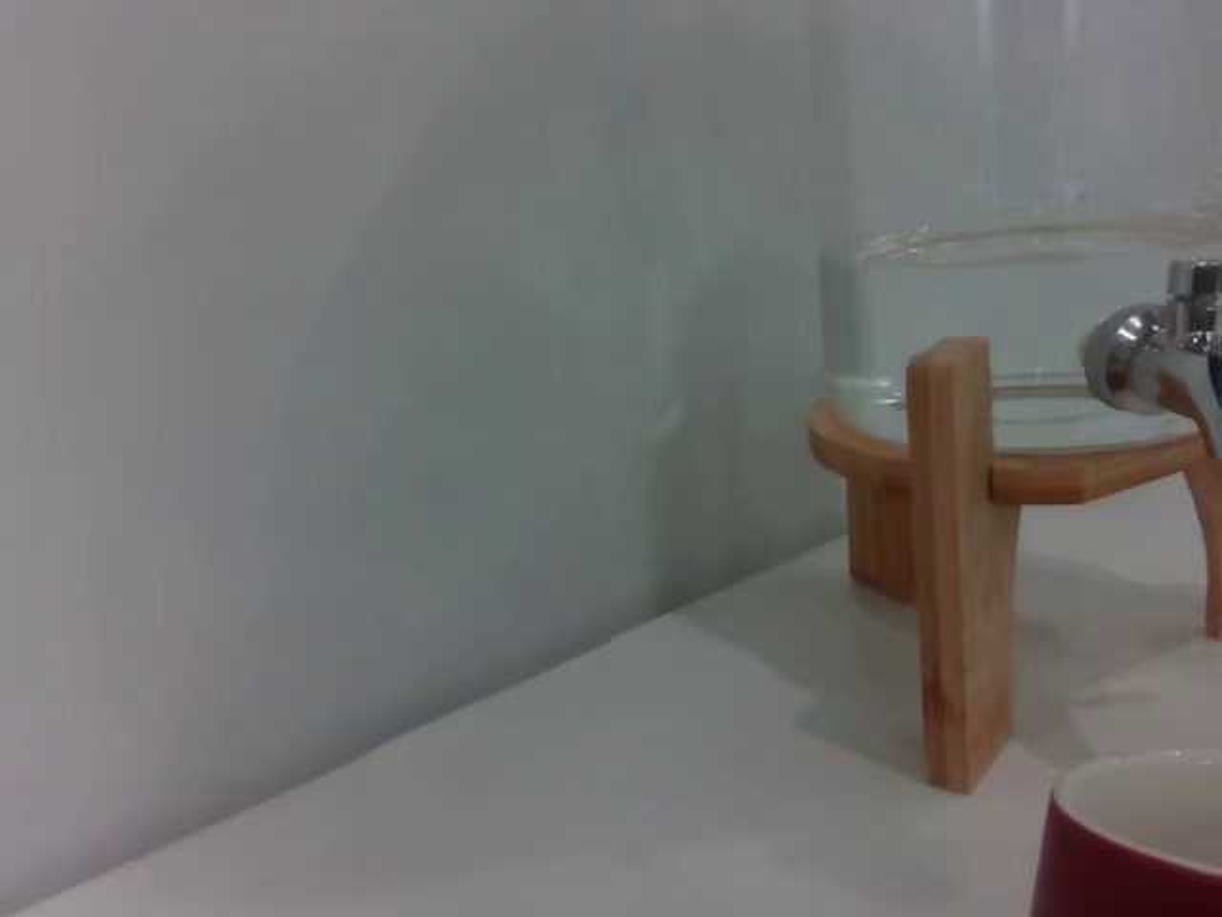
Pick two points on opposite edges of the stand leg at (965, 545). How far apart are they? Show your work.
True span ~ 14.1 cm
Endpoints: (958, 338), (975, 781)
Apparent span = sqrt((975 - 958)**2 + (781 - 338)**2) = 443 px
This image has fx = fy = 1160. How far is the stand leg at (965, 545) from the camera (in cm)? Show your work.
Depth = focal length * true span / apparent span = 1160 * 14.1 / 443 = 36.9 cm
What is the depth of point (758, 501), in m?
0.563
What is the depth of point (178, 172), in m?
0.366
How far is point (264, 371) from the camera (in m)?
0.396
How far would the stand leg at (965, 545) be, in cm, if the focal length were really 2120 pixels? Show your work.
Depth = focal length * true span / apparent span = 2120 * 14.1 / 443 = 67.5 cm
